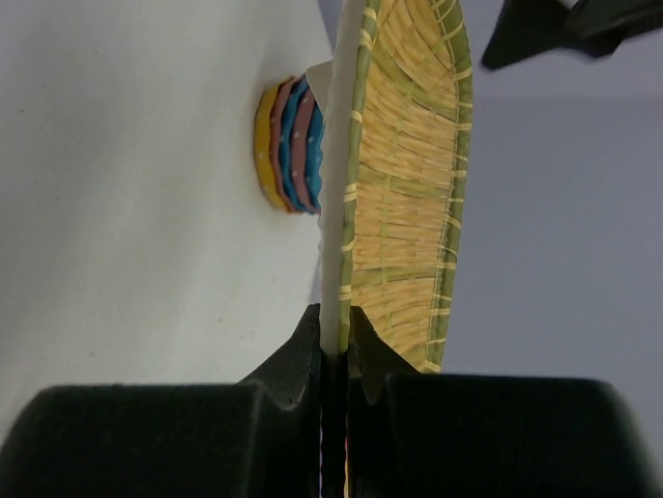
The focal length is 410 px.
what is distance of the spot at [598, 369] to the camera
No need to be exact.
about 59 cm

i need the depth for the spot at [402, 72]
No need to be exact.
about 18 cm

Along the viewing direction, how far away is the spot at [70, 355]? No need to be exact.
about 29 cm

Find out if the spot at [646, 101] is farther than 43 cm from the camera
yes

